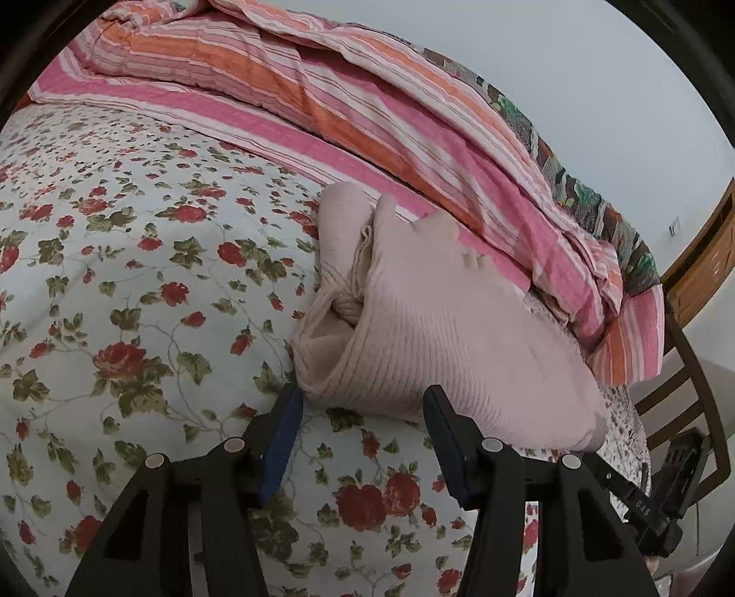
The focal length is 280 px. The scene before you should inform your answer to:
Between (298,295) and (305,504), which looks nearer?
(305,504)

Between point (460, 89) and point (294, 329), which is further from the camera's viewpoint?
point (460, 89)

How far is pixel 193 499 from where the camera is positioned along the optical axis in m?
0.060

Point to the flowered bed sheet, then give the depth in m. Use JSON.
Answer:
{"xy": [138, 284], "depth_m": 0.101}

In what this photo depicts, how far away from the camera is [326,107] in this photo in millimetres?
286

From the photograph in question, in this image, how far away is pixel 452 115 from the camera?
0.291 metres

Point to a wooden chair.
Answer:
(688,367)

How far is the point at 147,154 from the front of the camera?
0.517 feet

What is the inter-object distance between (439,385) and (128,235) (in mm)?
180

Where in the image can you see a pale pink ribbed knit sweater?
[441,330]

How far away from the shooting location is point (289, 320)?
0.469ft

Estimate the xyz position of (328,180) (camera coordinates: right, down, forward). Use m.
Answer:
(-0.038, -0.157, 0.289)

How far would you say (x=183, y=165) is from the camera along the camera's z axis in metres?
0.175

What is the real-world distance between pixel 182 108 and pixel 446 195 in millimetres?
389

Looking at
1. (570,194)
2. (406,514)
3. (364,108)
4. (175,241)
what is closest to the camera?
(406,514)

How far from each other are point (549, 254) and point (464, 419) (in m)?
0.452

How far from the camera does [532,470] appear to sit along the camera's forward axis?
65 mm

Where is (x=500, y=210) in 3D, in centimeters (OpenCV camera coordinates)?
(21.1, -16.8, 37.6)

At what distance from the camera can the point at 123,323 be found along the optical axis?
88 millimetres

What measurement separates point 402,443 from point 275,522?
72 millimetres
